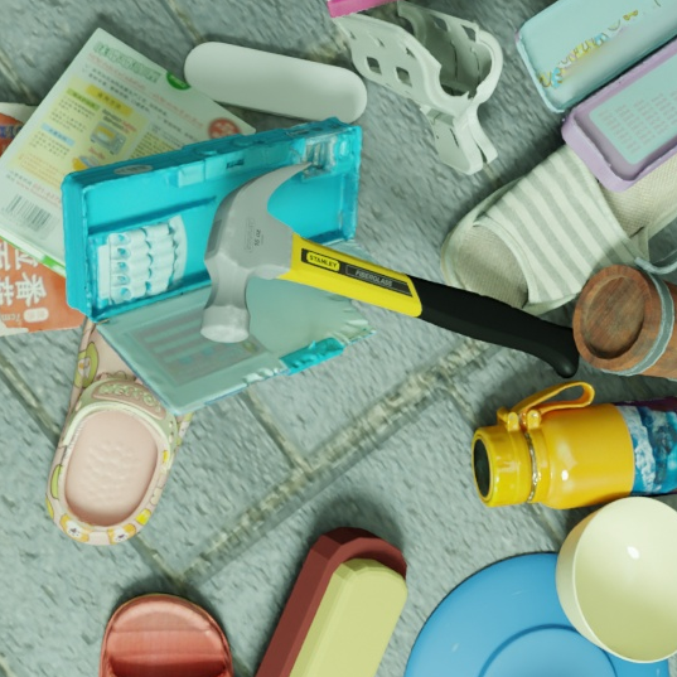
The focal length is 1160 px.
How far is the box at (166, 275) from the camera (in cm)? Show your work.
Opposite edges: (64, 235), (355, 235)
True size ~ 19.4 cm
Apparent size = 355 - 64 = 291 px
Depth = focal length * true size / apparent size = 1160 * 19.4 / 291 = 77.3 cm
